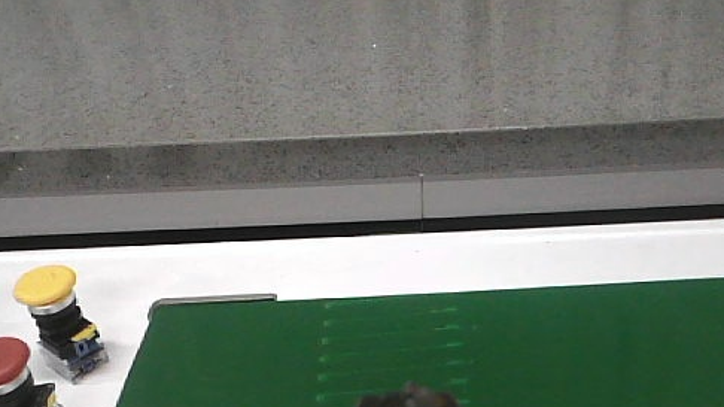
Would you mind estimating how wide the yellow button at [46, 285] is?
1.4 inches

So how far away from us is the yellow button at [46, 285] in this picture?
18.5 inches

